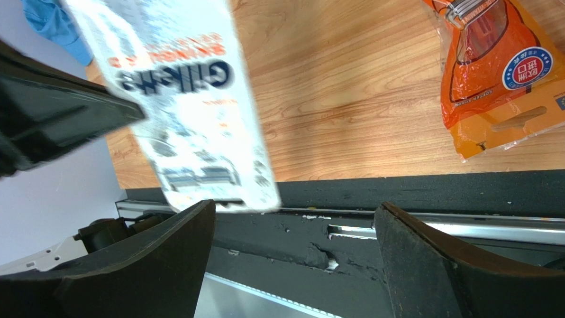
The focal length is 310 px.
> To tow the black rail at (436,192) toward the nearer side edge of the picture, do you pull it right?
yes
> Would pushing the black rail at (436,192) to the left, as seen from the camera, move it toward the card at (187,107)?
yes
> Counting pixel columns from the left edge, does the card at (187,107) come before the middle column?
yes
